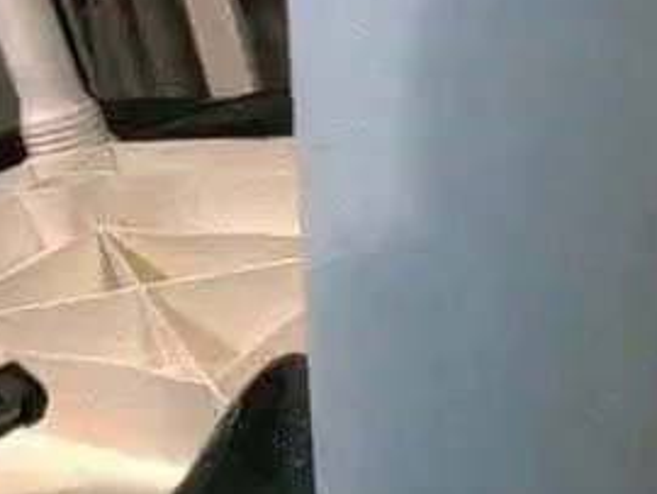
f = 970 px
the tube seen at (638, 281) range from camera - 48 mm.
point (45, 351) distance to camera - 426 mm.
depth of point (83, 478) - 361 mm.
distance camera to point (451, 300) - 52 mm.
